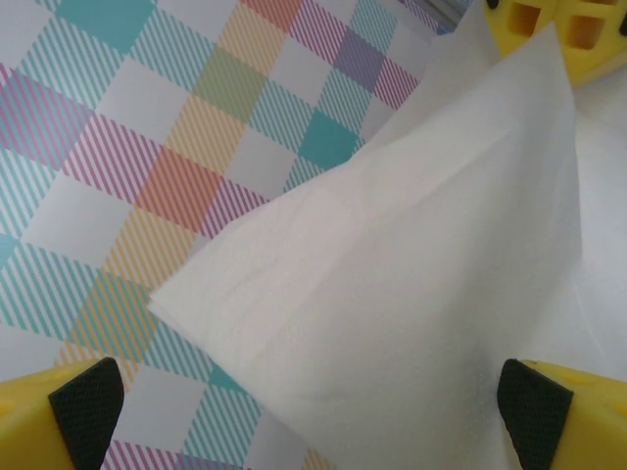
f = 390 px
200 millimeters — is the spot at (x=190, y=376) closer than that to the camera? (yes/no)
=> No.
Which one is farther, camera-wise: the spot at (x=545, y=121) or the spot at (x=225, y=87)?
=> The spot at (x=225, y=87).
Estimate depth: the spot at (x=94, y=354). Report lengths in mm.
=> Its depth is about 452 millimeters.
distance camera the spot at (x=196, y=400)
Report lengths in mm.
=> Depth: 496 millimeters.
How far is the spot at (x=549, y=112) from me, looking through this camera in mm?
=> Maybe 132 millimeters.
